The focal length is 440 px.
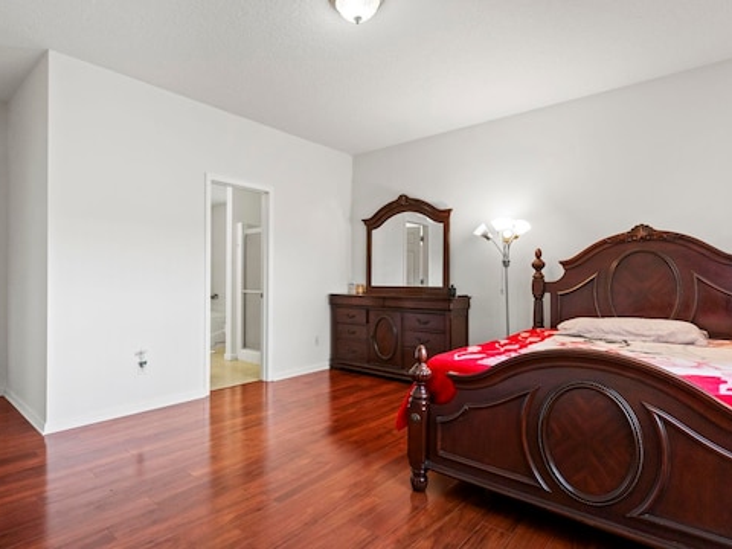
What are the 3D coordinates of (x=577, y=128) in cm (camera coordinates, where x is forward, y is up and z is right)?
(415, 130, 186)

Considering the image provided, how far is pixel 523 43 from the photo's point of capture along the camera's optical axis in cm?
307

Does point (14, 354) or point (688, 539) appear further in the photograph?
point (14, 354)

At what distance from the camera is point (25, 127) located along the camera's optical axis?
3.35 meters

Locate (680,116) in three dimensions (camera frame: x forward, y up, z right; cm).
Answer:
(370, 123, 243)

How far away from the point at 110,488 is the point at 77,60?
2.93m

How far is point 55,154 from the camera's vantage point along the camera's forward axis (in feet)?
9.73

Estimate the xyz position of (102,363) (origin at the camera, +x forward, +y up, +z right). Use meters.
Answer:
(3.23, -0.69, -2.03)

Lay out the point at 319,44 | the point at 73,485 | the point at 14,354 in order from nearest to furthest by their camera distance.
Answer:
the point at 73,485, the point at 319,44, the point at 14,354

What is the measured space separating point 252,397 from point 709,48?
14.5ft

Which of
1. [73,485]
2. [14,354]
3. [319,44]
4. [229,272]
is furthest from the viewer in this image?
[229,272]

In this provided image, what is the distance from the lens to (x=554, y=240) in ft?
14.0

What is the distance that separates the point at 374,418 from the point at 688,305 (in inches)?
97.3

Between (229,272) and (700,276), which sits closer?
(700,276)

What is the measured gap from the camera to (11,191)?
368cm

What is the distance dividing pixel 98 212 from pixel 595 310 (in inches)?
159

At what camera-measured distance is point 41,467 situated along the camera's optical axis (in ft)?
7.87

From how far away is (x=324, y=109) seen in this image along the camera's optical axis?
4.16 m

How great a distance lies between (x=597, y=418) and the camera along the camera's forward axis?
194cm

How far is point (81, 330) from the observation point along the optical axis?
3.11 m

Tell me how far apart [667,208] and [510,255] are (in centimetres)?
128

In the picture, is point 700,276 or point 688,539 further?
point 700,276

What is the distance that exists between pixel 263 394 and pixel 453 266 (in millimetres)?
2414
